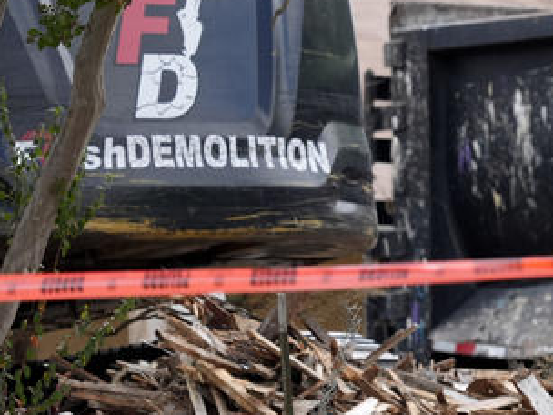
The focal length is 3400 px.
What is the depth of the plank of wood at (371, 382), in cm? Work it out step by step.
Edge pixels: (341, 377), (400, 397)
True size ≈ 36.7 cm
Apparent size = sqrt((400 - 341)^2 + (397 - 377)^2) = 62 px
Distance from the camera = focal length * true size / apparent size = 3400 * 36.7 / 62 = 2012.6 cm
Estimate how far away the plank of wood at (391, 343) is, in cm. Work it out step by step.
Edge pixels: (365, 366), (419, 326)
True size ≈ 40.8 cm
Apparent size = sqrt((419 - 365)^2 + (366 - 326)^2) = 67 px
Distance from the camera = focal length * true size / apparent size = 3400 * 40.8 / 67 = 2070.4 cm
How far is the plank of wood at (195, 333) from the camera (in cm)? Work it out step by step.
Edge pixels: (166, 309), (225, 356)
True size ≈ 44.6 cm
Apparent size = sqrt((225 - 166)^2 + (356 - 309)^2) = 75 px
Distance from the camera = focal length * true size / apparent size = 3400 * 44.6 / 75 = 2021.9 cm
